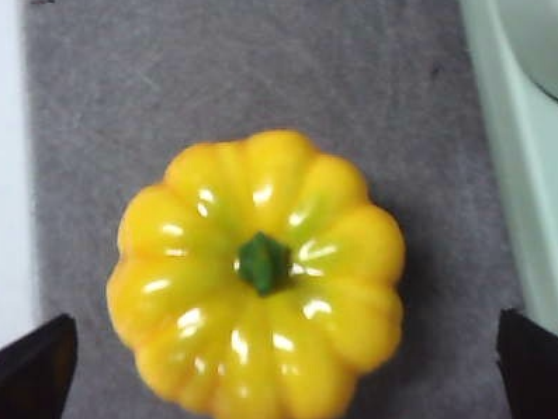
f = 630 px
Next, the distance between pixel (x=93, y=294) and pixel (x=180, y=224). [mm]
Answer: Around 65 millimeters, point to point.
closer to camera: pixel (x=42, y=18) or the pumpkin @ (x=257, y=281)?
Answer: Looks like the pumpkin @ (x=257, y=281).
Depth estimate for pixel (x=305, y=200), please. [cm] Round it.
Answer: It's roughly 16 centimeters from the lens.
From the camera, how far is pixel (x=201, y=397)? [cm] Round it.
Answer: I'd estimate 15 centimeters.
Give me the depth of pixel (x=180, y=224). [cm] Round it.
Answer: Maybe 16 centimeters.
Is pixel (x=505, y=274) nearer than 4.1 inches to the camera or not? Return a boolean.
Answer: False
